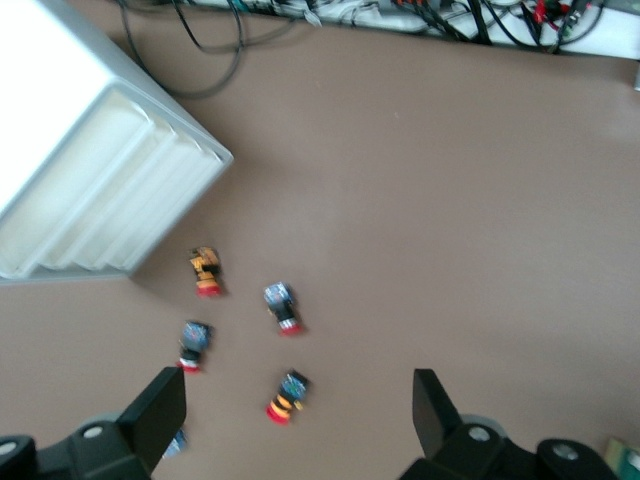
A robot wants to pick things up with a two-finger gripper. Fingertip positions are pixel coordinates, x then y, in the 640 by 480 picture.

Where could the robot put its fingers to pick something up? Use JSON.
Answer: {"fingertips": [[269, 313], [300, 304]]}

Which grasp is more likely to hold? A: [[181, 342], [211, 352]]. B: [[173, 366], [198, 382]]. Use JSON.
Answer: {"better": "A", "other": "misses"}

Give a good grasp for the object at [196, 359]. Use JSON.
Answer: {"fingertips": [[174, 347], [214, 359]]}

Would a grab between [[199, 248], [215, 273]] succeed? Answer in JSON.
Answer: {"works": false, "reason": "finger_hits_object"}

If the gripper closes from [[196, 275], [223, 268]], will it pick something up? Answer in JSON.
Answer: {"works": true}

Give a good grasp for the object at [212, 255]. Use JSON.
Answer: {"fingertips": [[194, 278], [226, 263]]}

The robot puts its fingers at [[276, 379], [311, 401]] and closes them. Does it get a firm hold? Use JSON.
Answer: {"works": true}

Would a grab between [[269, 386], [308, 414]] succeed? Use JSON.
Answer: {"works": true}

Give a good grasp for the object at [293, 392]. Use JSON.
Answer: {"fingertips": [[276, 385], [307, 406]]}

